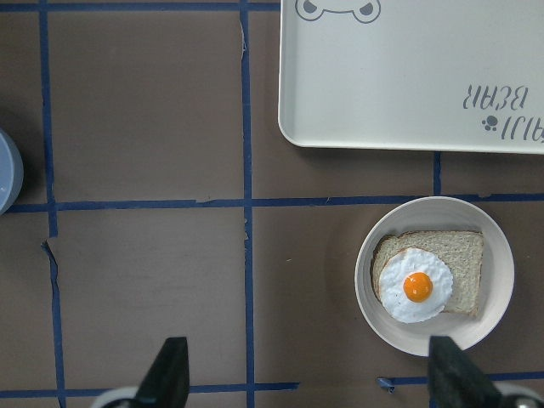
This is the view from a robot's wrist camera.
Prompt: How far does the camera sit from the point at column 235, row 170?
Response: 49.4 cm.

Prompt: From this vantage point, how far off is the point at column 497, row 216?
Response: 51.1 cm.

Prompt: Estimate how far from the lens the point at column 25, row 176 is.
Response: 48.4 cm.

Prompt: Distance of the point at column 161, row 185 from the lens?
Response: 49.1 cm.

